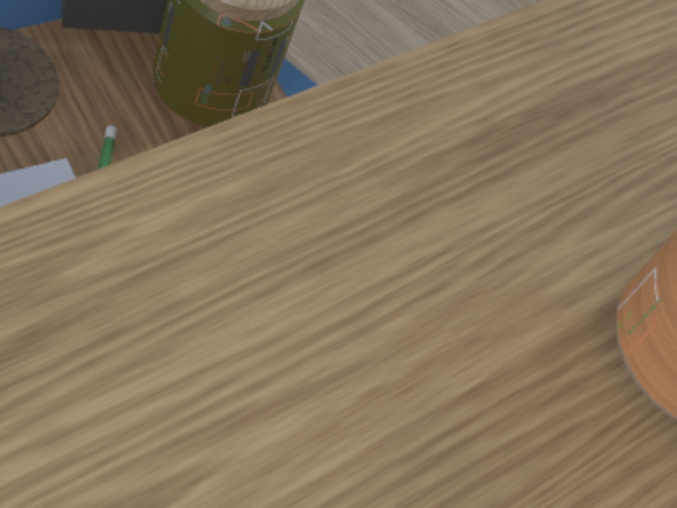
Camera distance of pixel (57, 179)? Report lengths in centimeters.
83.1

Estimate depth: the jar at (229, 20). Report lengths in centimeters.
82.2

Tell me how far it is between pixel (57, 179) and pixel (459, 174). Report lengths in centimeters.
52.1

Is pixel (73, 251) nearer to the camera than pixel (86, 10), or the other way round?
pixel (73, 251)

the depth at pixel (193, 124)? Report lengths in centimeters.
91.7

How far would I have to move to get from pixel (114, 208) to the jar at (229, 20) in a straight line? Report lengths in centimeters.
51.8

